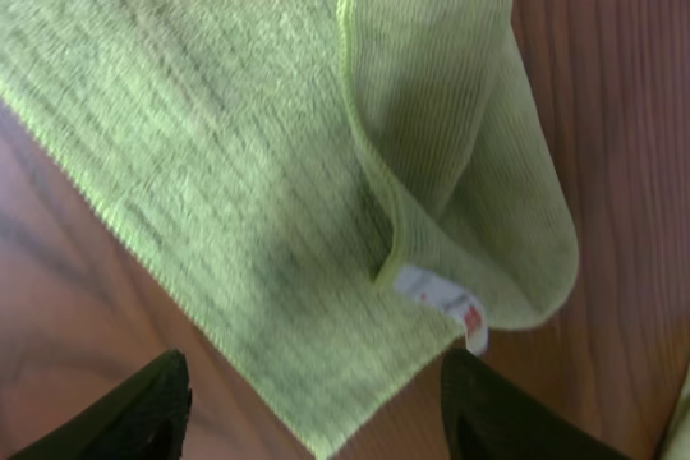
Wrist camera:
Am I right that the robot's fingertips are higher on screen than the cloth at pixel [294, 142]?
no
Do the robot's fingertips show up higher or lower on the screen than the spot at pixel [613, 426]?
higher
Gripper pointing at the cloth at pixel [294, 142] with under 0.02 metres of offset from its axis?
no
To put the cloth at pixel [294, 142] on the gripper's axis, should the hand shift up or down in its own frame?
up
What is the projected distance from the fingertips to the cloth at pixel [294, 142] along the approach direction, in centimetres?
~8.3 centimetres
